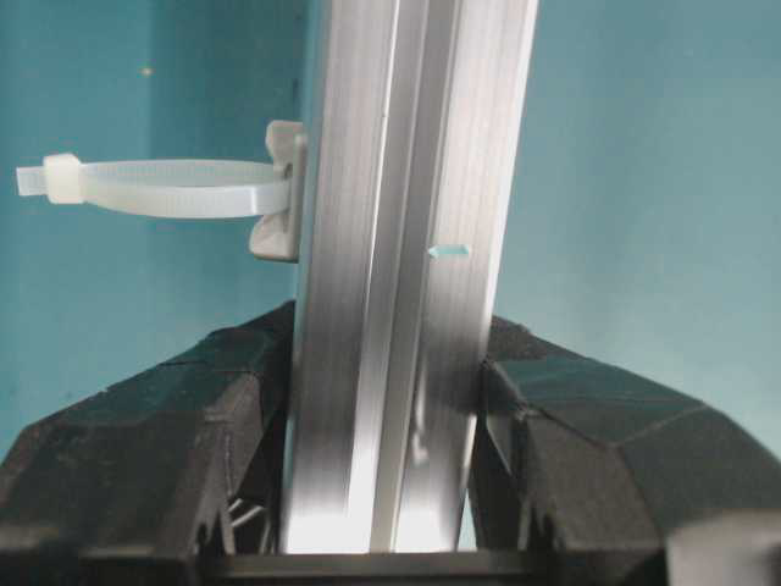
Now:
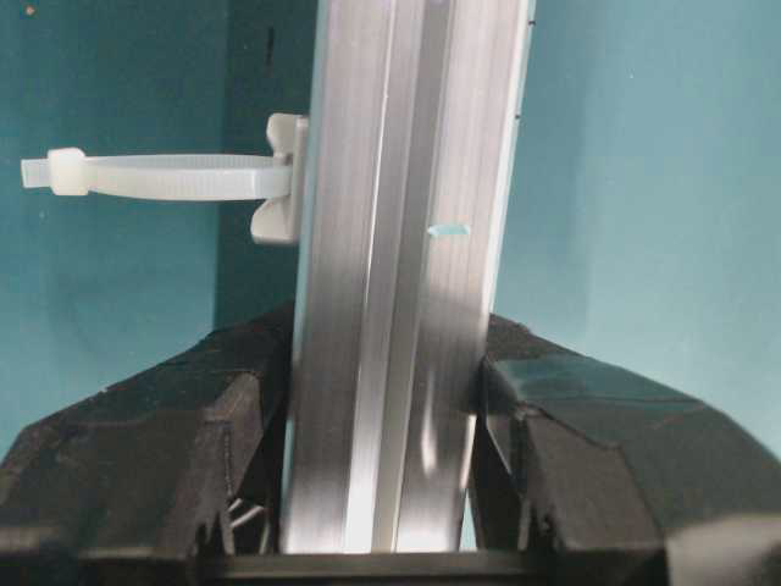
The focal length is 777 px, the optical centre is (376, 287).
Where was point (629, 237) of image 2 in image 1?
[524, 193]
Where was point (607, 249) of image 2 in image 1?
[510, 201]
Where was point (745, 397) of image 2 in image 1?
[601, 294]
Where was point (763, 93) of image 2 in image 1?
[603, 105]
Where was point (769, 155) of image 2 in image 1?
[609, 143]
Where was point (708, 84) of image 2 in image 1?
[569, 100]
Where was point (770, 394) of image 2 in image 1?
[618, 293]
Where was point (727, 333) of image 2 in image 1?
[588, 254]
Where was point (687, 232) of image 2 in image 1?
[560, 190]
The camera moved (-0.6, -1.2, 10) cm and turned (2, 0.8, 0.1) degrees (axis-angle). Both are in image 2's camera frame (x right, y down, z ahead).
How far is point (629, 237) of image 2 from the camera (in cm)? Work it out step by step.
Same point in image 1: (524, 193)
Lens distortion: small
Without the rotation = (524, 193) rotated by (-2, -0.8, -0.1) degrees = (512, 220)
Parallax in x = 512 - 629 = -117 px
Pixels from centre = 512 - 376 = 136 px
Depth = (focal length * move right - pixels from centre * move ahead) / parallax = (777 * (-0.6) - 136 * 10) / (-117) = (-466.2 - 1360) / (-117) = -1826.2 / (-117) = 15.6 cm
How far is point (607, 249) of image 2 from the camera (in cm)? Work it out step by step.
Same point in image 1: (510, 201)
Lens distortion: small
Without the rotation = (510, 201) rotated by (-2, -0.8, -0.1) degrees = (498, 228)
Parallax in x = 498 - 607 = -109 px
Pixels from centre = 498 - 376 = 122 px
Depth = (focal length * move right - pixels from centre * move ahead) / parallax = (777 * (-0.6) - 122 * 10) / (-109) = (-466.2 - 1220) / (-109) = -1686.2 / (-109) = 15.5 cm
